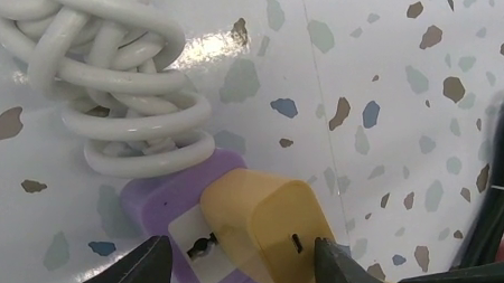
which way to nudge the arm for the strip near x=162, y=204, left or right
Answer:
To reach the strip near x=162, y=204, the hand has to go left.
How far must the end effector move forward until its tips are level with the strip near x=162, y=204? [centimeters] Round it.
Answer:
The remaining forward travel before the fingers are even with the strip near x=162, y=204 is 2 cm.
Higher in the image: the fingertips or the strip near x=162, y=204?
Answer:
In the image, the strip near x=162, y=204 appears higher than the fingertips.
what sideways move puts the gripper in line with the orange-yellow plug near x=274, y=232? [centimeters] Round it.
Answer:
To line the gripper up with the orange-yellow plug near x=274, y=232, it needs to move 1 cm to the right.
